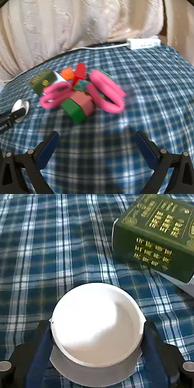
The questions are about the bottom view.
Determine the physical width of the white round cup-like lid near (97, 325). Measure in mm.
48 mm
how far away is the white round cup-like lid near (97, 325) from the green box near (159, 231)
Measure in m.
0.079 m
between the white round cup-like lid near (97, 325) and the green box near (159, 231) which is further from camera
the green box
